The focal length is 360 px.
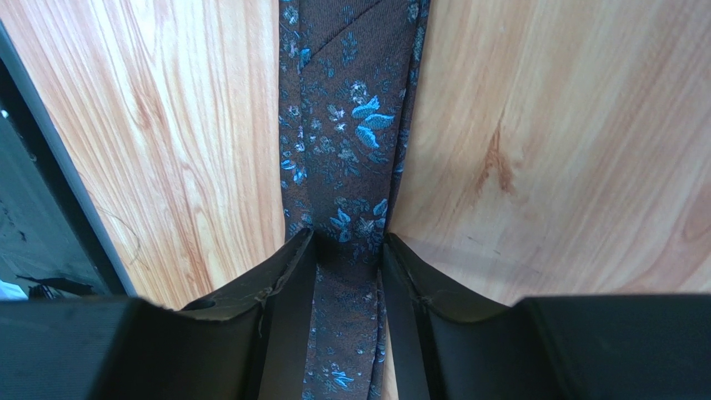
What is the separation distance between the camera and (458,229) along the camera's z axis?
137 millimetres

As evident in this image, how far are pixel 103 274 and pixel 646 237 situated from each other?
303 millimetres

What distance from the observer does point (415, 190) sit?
0.13m

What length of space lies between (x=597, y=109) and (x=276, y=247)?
0.14 metres

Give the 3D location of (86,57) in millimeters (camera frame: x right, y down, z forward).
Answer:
(-107, -58, 144)

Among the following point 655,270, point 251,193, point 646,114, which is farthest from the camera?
point 251,193

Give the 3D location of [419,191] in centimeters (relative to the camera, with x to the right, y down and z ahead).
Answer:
(2.5, -0.3, 13.3)

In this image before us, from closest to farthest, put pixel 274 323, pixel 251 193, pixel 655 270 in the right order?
pixel 274 323 → pixel 655 270 → pixel 251 193

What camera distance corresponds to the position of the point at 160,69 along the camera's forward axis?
0.14 m

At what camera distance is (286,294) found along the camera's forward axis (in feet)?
0.30

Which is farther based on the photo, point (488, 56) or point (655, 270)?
point (655, 270)

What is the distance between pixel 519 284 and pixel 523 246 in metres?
0.02

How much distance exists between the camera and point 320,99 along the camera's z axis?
0.12 meters

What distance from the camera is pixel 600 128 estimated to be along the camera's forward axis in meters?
0.10

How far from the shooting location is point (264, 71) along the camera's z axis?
12.5 cm

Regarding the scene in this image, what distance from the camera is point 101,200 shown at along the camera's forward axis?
0.649ft

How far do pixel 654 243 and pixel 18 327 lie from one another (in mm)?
156

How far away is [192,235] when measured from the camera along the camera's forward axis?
0.626 feet

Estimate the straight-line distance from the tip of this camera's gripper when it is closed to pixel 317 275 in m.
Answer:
0.02

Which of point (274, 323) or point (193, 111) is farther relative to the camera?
point (193, 111)

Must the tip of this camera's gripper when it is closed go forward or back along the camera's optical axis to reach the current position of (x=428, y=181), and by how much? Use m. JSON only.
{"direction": "back", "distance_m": 0.020}

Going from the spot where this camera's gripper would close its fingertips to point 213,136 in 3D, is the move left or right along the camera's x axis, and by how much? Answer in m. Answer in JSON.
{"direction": "left", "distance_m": 0.057}

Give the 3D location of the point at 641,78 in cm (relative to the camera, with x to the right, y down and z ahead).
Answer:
(7.6, -3.2, 9.3)

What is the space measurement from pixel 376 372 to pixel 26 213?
9.29 inches

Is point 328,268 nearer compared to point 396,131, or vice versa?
point 396,131

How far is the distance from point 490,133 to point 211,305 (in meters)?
0.09

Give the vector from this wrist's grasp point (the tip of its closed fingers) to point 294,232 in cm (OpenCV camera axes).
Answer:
(-2.3, -0.3, 0.3)
